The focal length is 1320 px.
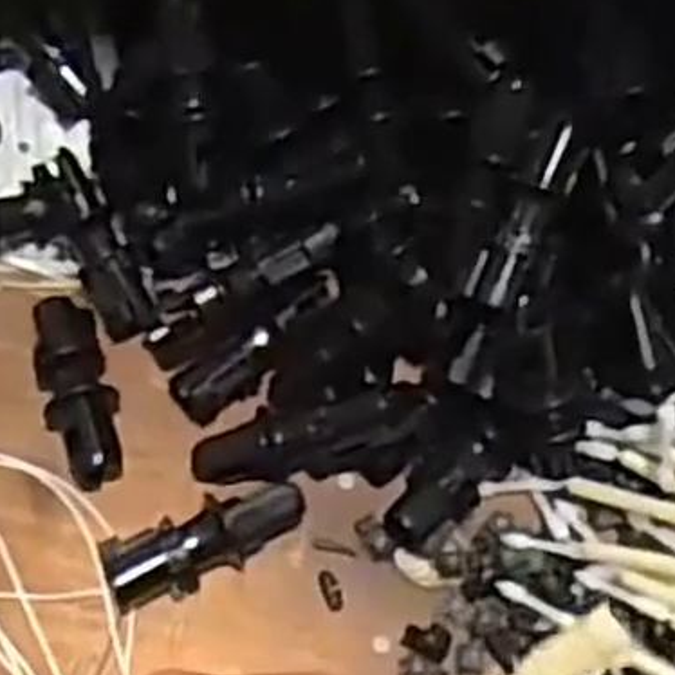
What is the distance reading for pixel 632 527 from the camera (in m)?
0.437

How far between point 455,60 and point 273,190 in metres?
0.072

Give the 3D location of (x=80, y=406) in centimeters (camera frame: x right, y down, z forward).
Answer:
(-8.4, 2.3, 42.8)

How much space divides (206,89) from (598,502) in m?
0.188

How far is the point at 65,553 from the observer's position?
1.402ft

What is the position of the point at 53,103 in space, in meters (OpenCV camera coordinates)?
(-0.107, -0.088, 0.495)

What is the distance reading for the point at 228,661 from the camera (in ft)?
1.365

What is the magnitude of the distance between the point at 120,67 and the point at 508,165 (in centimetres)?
14.4

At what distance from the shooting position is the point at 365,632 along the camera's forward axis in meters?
0.423

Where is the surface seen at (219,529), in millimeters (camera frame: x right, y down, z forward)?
(-37, 60, 410)

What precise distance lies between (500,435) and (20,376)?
0.544 feet

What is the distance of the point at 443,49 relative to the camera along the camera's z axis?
432 mm

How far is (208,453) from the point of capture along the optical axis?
432 millimetres

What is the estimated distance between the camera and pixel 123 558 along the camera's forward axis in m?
0.407

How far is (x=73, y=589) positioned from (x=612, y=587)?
172 mm

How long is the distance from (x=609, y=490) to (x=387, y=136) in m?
0.141

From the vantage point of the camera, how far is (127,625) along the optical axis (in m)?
0.417

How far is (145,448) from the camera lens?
44.6 cm
